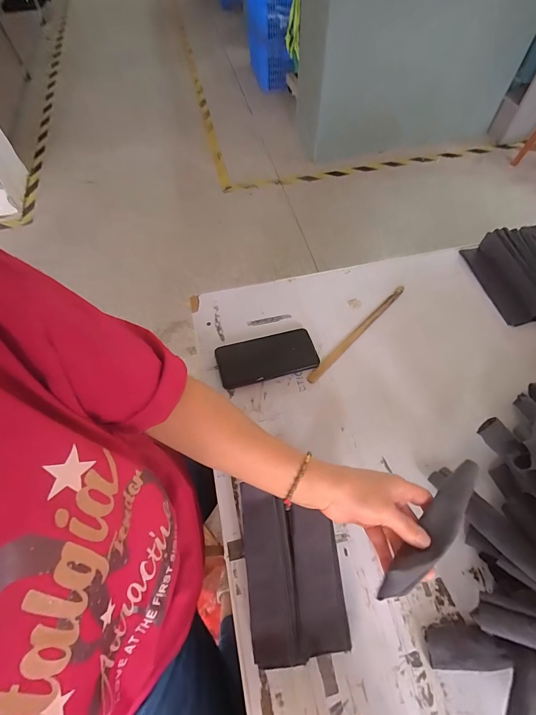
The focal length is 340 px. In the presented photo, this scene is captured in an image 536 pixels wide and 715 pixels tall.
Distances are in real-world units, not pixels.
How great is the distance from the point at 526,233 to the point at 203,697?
3.127 ft

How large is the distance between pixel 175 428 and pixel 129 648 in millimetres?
197

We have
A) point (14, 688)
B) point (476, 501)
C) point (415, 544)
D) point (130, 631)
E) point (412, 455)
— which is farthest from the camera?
point (412, 455)

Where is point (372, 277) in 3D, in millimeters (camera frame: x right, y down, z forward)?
(204, -157, 653)

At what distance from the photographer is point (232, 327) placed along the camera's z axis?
2.020 ft

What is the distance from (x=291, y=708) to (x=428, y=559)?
0.224m

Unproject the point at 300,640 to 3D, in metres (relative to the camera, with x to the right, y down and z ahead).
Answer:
(0.035, 0.303, 0.359)

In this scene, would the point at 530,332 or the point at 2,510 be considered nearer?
the point at 2,510

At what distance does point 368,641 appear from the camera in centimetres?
38.8

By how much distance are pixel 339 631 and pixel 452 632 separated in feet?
0.467

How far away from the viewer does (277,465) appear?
36.5cm

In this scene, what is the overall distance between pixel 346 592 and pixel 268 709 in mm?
142

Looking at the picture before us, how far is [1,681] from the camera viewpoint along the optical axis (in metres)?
0.191

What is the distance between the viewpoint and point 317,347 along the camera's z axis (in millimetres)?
584

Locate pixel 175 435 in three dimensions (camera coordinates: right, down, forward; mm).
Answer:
(-104, 87, 375)

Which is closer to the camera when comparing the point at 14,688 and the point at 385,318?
the point at 14,688

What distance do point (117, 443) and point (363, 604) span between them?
1.145 ft

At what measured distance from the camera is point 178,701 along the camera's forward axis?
434mm

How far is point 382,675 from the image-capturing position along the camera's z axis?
1.229 feet

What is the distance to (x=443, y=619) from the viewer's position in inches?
15.64

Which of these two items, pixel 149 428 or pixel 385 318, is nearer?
pixel 149 428

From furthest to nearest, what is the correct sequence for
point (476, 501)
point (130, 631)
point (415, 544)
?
point (476, 501) → point (415, 544) → point (130, 631)

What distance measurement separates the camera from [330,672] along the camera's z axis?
376 millimetres
